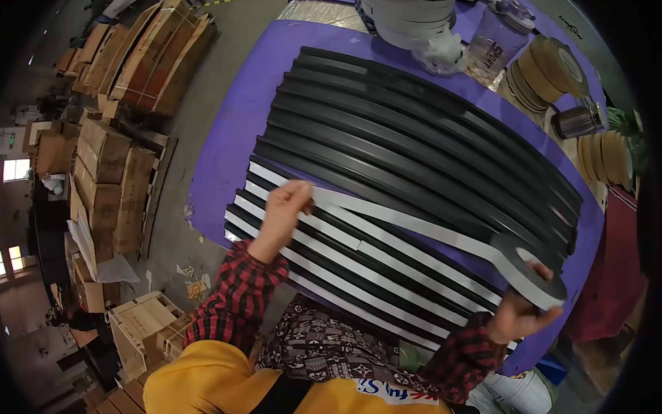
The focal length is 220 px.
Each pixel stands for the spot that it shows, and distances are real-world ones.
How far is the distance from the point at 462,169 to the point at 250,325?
457 millimetres

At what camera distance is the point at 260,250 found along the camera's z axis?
0.303 m

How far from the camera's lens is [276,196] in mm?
309

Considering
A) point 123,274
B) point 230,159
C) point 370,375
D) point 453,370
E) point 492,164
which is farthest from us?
point 123,274

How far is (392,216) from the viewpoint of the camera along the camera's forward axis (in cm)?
28.4

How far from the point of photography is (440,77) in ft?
1.234

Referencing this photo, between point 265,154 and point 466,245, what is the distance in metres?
0.402

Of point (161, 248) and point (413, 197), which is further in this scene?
point (161, 248)

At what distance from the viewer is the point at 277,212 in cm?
30.6

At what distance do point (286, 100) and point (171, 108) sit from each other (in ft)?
5.162

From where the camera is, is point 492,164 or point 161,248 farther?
point 161,248

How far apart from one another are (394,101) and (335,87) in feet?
0.399

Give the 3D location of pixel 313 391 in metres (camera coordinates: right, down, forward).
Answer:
(-0.014, 0.182, 0.163)

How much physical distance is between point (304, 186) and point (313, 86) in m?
0.247

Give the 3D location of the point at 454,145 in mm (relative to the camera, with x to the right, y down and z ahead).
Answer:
(232, -118, 360)

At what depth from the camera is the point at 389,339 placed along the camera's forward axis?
1.647 ft

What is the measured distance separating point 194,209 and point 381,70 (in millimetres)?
541

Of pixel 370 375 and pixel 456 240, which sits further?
pixel 456 240

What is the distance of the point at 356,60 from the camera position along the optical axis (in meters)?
0.401

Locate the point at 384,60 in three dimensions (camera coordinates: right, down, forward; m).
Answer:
(0.119, -0.314, 0.392)

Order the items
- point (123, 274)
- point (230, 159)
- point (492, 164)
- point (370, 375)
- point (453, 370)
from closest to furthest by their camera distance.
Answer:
1. point (370, 375)
2. point (453, 370)
3. point (492, 164)
4. point (230, 159)
5. point (123, 274)

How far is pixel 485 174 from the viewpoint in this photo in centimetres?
34.9

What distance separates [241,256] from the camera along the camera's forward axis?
0.976ft
